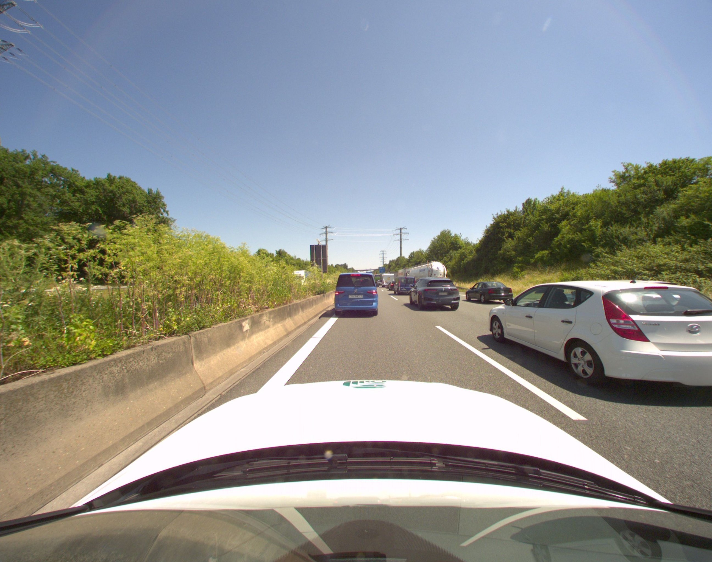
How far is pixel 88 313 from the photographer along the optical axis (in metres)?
3.09

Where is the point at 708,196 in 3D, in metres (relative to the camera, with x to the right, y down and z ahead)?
(23.32, -5.46, 17.85)

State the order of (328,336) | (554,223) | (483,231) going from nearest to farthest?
(328,336) < (554,223) < (483,231)

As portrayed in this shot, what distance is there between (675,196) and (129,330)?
3574cm

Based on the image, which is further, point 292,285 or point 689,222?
point 689,222

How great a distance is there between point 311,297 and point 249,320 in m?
6.90

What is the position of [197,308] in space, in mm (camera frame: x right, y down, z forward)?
(-2808, 488, 4587)

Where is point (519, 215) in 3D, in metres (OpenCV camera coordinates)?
(24.15, -9.67, 40.65)

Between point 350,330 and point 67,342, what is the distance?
6237 millimetres

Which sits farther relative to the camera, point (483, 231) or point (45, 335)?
point (483, 231)

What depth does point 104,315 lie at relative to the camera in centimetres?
310

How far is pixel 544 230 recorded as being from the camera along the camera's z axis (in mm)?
33614

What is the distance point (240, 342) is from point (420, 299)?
1038 cm

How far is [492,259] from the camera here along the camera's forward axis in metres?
43.3

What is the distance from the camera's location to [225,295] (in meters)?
5.32

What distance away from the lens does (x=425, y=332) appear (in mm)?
7678

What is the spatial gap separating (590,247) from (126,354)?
32.1 metres

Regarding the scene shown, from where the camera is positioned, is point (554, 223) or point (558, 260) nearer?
point (558, 260)

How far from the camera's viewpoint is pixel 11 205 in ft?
112

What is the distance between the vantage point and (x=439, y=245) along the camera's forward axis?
74699mm

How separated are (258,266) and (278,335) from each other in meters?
1.89

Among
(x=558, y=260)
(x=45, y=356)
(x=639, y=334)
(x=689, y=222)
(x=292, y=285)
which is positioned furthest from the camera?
(x=558, y=260)

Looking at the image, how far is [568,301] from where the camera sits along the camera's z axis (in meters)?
4.86
